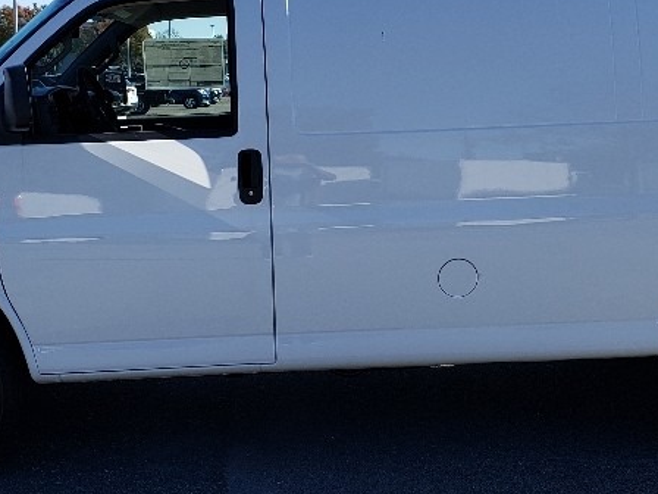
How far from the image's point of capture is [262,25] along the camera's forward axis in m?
4.59

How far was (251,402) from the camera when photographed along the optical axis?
586 cm

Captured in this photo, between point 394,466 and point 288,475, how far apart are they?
0.48 metres

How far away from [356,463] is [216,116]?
5.50 feet

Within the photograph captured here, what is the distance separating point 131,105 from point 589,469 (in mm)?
2710

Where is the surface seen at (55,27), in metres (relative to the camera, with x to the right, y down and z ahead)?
(-1.18, -0.94, 4.60)

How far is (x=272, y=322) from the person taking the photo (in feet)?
15.3

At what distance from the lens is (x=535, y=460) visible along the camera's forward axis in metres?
4.91

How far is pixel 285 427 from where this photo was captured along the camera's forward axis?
544 cm

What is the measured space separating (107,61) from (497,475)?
8.70 ft

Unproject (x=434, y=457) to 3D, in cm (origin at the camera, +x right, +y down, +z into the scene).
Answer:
(48, 96, 495)

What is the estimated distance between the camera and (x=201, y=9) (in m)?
4.82

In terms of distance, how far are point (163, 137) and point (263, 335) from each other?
95cm

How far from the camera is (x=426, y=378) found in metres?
6.25

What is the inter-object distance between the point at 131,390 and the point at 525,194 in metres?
2.71

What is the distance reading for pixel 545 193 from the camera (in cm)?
461

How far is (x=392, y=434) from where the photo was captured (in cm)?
528

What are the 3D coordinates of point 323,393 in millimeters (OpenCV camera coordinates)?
(-27, 806, 6001)
